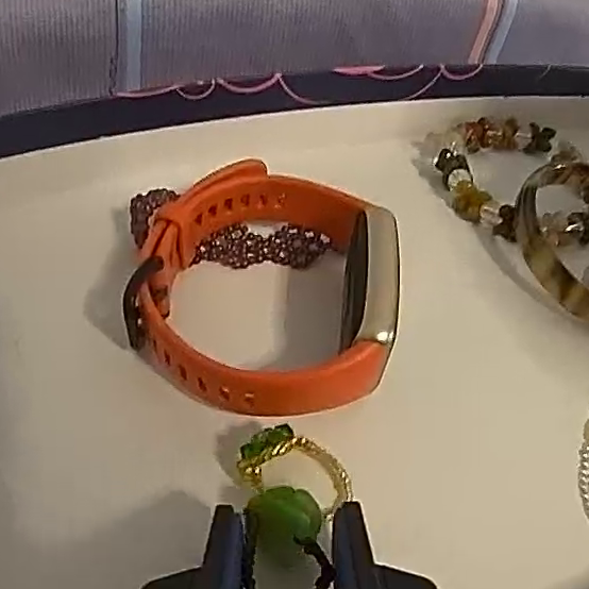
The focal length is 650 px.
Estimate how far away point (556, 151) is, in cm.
22.7
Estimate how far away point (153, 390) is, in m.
0.149
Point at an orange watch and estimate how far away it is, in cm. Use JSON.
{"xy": [239, 192], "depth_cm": 16.7}
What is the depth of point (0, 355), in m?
0.150
